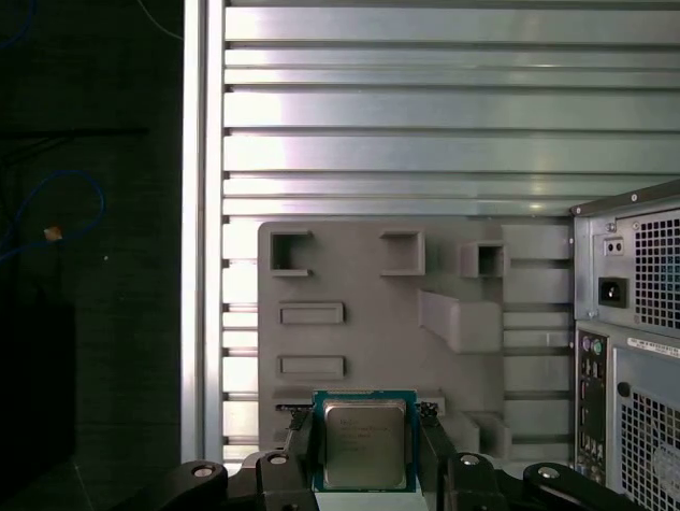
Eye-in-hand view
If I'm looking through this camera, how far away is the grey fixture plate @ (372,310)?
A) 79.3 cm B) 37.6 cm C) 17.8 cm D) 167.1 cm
B) 37.6 cm
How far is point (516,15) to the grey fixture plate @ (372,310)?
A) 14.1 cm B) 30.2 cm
B) 30.2 cm
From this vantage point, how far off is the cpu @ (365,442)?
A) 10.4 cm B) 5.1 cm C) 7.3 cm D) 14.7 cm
D) 14.7 cm
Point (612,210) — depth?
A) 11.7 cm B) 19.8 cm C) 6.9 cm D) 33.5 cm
D) 33.5 cm
